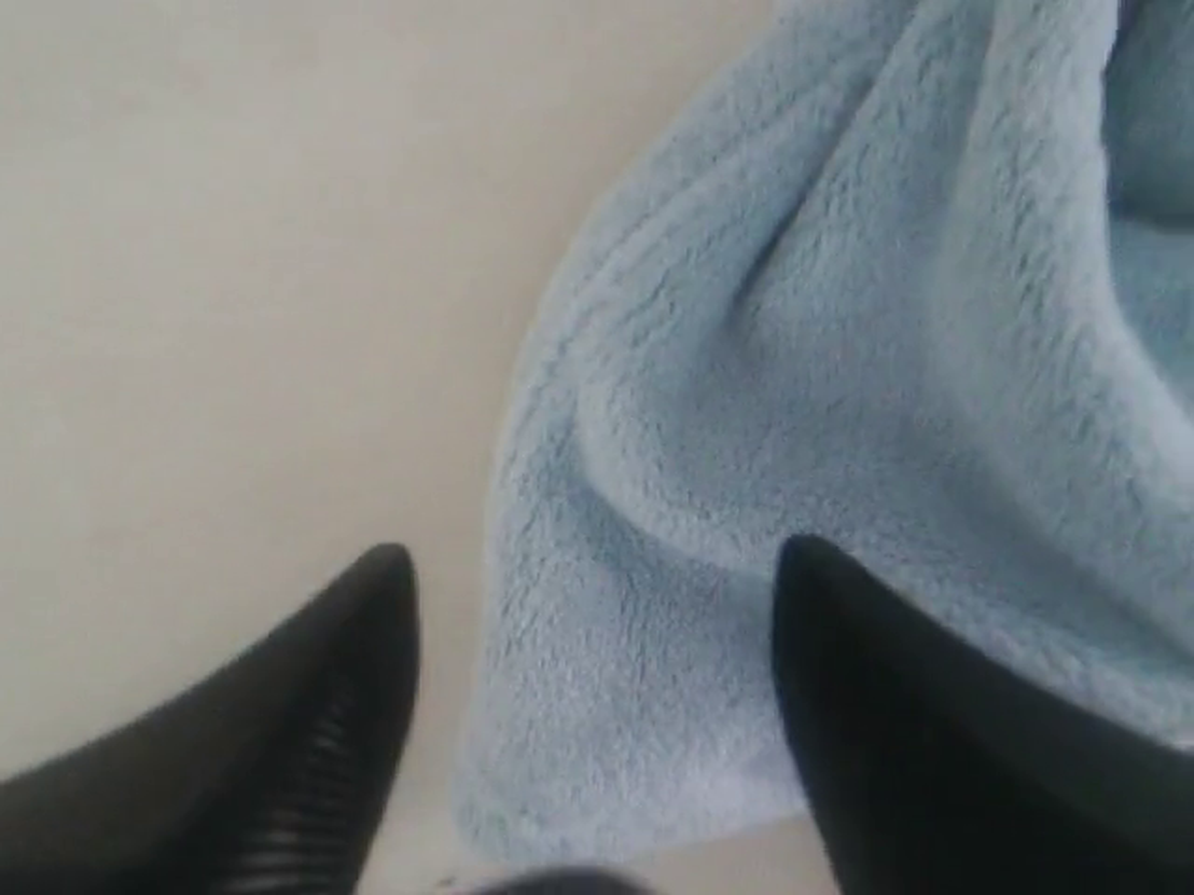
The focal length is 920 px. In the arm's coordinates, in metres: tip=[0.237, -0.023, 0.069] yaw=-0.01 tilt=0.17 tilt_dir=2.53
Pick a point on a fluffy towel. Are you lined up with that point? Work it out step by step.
Fluffy towel: pixel (877, 312)
Spot straight below the gripper: (644, 495)
Gap right in the picture ≈ 0.041 m
Gap up in the picture ≈ 0.035 m
Picture right, in the arm's axes = (cos(yaw), sin(yaw)) = (cos(-0.01), sin(-0.01)) = (1.000, -0.010)
Picture up, in the arm's axes = (-sin(yaw), cos(yaw)) = (0.010, 1.000)
Move = gap right · picture right + gap up · picture up = 0.041 · (1.000, -0.010) + 0.035 · (0.010, 1.000) = (0.041, 0.035) m
New position = tip + move = (0.237, -0.023) + (0.041, 0.035) = (0.278, 0.012) m
Length of the move = √(0.041² + 0.035²) = 0.054 m
Lined up (within 0.02 m)? 0.054 ≥ 0.02, so no
